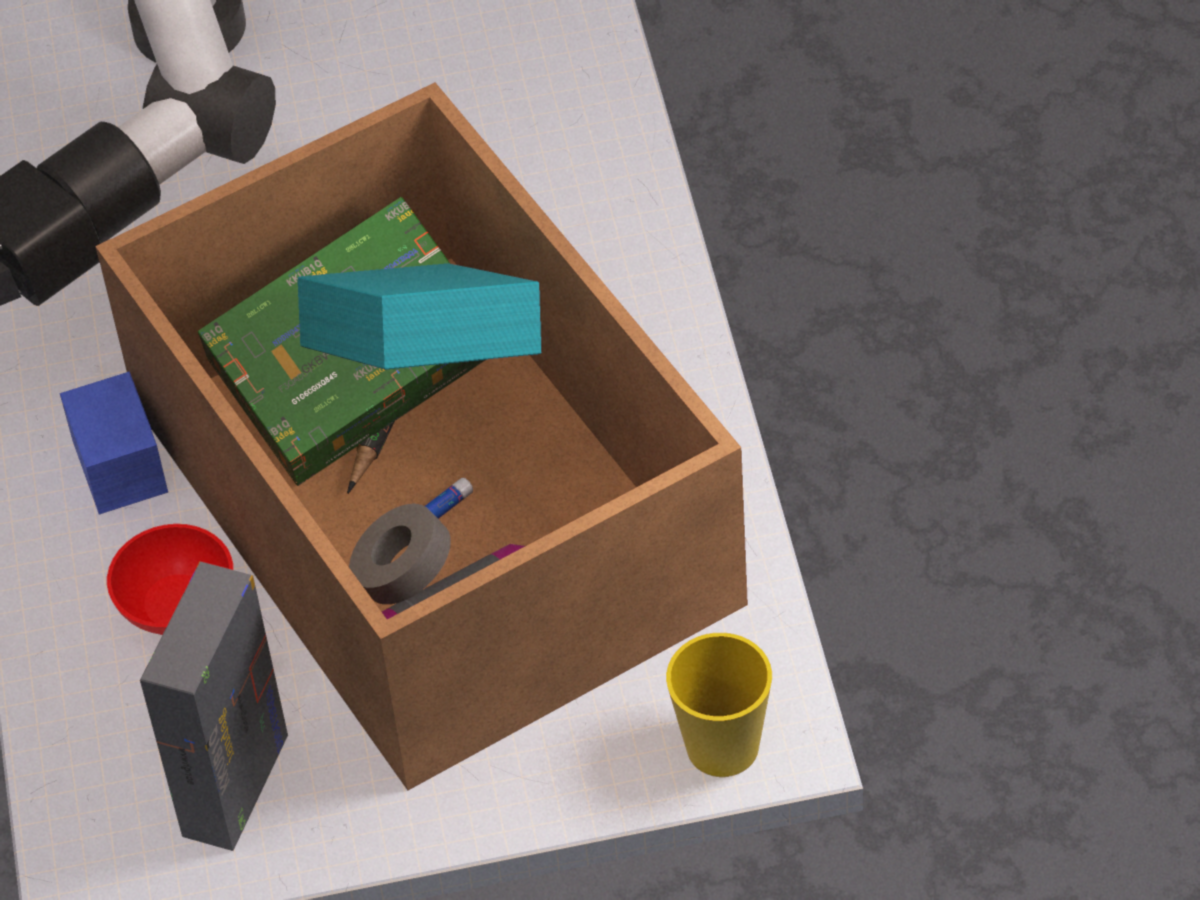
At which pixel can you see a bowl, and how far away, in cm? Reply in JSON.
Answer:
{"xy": [160, 571], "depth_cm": 247.9}

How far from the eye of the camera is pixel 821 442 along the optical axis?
3.450 meters

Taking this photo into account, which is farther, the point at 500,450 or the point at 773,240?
the point at 773,240

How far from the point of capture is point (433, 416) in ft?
8.375

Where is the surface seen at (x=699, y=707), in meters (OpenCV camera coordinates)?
(0.064, 0.165, 2.373)

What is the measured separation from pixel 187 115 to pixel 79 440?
0.251 metres

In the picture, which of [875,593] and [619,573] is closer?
[619,573]

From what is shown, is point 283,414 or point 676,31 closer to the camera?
point 283,414

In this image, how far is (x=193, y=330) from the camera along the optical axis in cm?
253.9

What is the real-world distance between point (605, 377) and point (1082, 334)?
1154mm

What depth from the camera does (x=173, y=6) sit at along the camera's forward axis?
255.2 centimetres

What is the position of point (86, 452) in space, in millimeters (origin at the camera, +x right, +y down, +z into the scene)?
(-344, 2, 2484)

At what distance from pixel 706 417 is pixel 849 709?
985 mm

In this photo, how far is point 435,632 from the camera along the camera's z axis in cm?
226.4

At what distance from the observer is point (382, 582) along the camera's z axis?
93.59 inches

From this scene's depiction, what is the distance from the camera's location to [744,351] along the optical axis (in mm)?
3523

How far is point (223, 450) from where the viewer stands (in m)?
2.385

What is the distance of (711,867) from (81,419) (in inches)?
35.10
